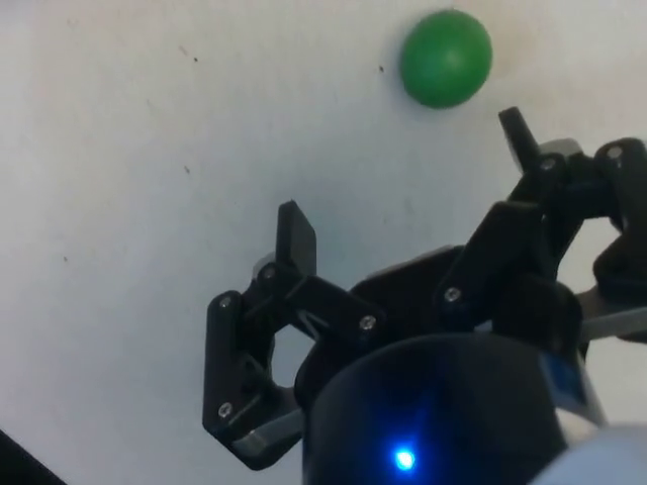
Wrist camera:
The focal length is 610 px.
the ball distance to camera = 275 mm
